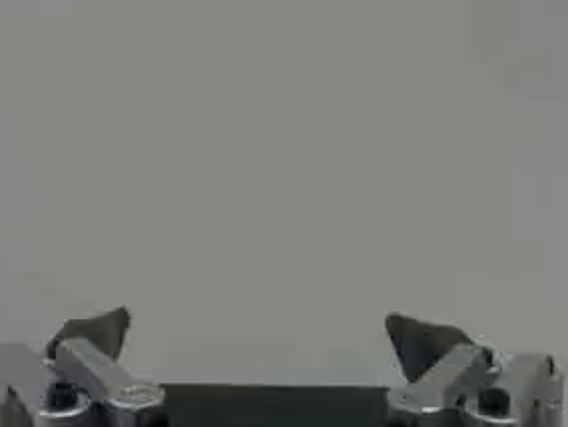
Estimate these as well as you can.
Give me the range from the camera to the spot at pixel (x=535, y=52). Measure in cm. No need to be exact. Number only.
63
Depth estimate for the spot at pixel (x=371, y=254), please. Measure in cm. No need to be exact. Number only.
68
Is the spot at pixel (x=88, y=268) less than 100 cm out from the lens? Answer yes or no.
yes
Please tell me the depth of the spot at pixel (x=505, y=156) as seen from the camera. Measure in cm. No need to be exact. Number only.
65
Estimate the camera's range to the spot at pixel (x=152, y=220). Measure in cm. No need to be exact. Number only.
69
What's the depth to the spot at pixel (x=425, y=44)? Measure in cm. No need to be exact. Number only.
63
